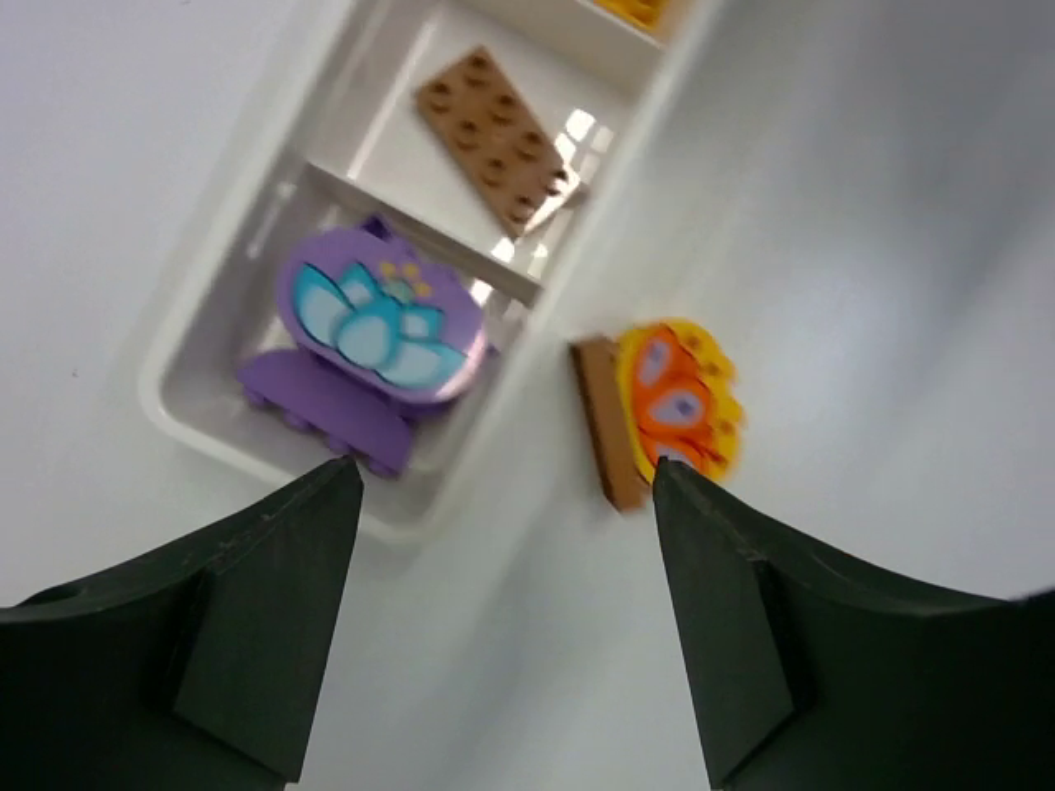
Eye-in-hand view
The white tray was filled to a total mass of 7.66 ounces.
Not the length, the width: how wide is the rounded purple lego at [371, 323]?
1.6 inches
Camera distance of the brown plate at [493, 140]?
9.1 inches
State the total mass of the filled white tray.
7.66 ounces
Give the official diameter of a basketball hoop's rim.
18 inches (about 46 cm)
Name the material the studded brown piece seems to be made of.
Plastic
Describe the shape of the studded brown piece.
Flat rectangle
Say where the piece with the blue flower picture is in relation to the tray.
The piece with the blue flower picture is in a compartment of the tray.
